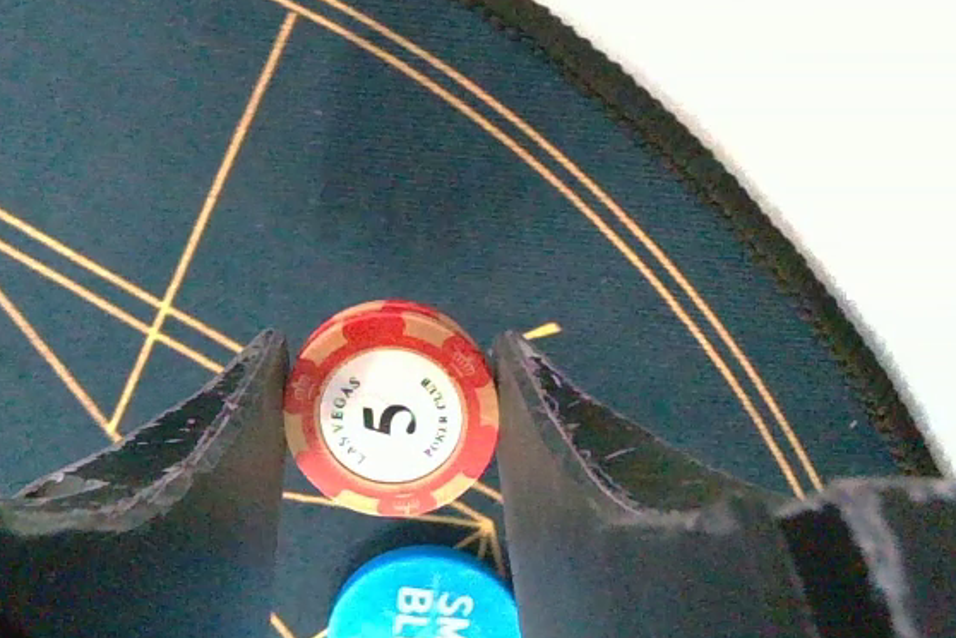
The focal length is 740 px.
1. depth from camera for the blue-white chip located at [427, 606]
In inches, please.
It's about 7.1 in away.
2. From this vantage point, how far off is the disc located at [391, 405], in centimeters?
Looks like 13.2 cm.
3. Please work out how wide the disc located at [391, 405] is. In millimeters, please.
Something like 29 mm.
